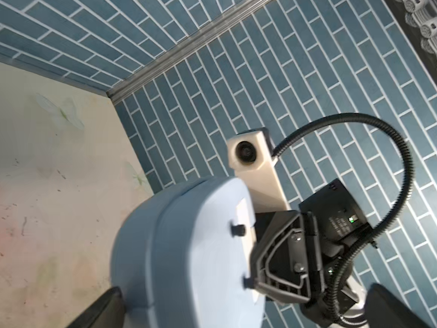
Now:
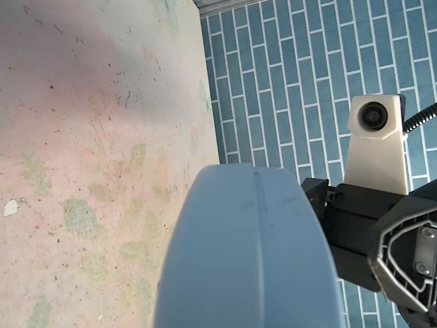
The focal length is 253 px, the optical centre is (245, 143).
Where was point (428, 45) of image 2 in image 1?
[311, 60]
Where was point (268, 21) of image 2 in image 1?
[176, 85]
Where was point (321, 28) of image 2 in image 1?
[221, 76]
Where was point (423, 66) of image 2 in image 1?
[314, 79]
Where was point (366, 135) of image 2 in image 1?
moved
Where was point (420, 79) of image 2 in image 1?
[316, 91]
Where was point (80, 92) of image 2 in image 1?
out of view
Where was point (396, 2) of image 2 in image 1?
[274, 35]
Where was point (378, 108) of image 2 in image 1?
moved
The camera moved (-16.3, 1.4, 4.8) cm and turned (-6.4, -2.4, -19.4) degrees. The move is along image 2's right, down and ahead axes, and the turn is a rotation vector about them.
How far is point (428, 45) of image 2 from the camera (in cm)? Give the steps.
In image 1: (311, 60)
Lens distortion: small, but non-square pixels can throw off triangulation
Depth by eye ≈ 62.6 cm
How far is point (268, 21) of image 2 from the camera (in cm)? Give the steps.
In image 1: (176, 85)
Lens distortion: small, but non-square pixels can throw off triangulation
Depth by eye ≈ 70.5 cm
